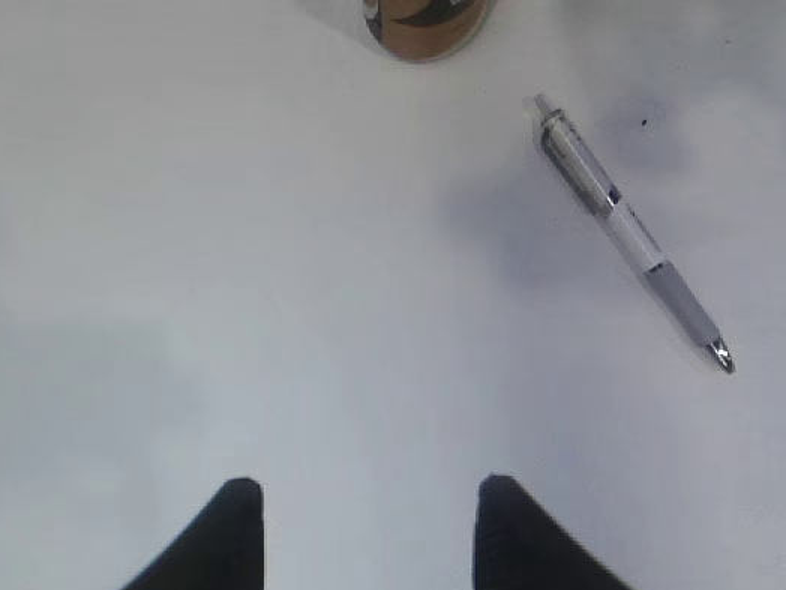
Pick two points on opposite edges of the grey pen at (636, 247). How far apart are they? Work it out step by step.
Real size ~ 14.8 cm
Opposite edges: (534, 105), (727, 373)
Apparent size = sqrt((727 - 534)**2 + (373 - 105)**2) = 330 px
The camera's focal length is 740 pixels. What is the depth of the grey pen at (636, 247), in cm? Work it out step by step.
Distance from the camera = focal length * real size / apparent size = 740 * 14.8 / 330 = 33.2 cm
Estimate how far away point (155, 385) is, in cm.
34.2
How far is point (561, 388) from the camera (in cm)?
32.8
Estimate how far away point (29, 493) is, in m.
0.34
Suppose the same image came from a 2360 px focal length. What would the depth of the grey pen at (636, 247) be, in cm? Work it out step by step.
Distance from the camera = focal length * real size / apparent size = 2360 * 14.8 / 330 = 105.8 cm
